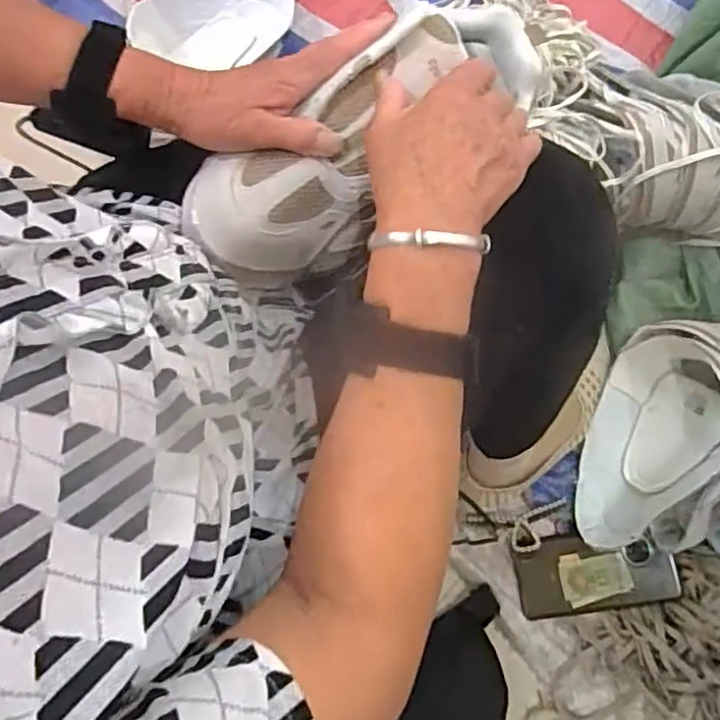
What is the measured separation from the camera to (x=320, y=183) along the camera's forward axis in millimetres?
417

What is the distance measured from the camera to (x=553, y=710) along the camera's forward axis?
761mm

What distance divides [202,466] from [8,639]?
7.3 centimetres

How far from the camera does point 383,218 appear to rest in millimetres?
330

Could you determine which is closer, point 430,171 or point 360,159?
point 430,171

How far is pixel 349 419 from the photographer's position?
0.320 metres

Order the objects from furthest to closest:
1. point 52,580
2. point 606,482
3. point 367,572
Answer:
point 606,482, point 367,572, point 52,580

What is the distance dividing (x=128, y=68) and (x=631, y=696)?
772 mm

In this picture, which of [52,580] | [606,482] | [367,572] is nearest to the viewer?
[52,580]

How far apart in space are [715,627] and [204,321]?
2.113ft

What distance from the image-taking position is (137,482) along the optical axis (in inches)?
9.66

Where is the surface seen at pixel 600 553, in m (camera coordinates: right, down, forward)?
(0.262, 0.194, 0.725)

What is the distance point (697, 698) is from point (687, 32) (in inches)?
30.06

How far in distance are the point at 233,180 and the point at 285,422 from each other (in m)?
0.155

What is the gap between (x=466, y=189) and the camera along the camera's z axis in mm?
333

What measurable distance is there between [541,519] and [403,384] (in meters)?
0.518

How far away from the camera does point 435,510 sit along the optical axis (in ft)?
0.998

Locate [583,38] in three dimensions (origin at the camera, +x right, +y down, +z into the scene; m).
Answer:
(0.303, -0.438, 0.771)

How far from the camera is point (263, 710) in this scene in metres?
0.245

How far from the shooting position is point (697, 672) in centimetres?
70.7

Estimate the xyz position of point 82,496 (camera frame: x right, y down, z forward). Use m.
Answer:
(-0.086, 0.038, 0.231)

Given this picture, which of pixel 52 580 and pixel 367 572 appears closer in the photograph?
pixel 52 580

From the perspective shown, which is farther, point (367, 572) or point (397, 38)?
point (397, 38)
